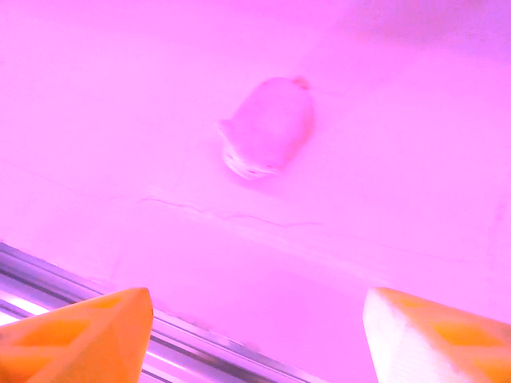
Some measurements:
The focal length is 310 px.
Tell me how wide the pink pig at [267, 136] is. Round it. 3 cm
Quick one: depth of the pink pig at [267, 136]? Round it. 12 cm
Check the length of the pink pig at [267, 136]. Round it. 5 cm
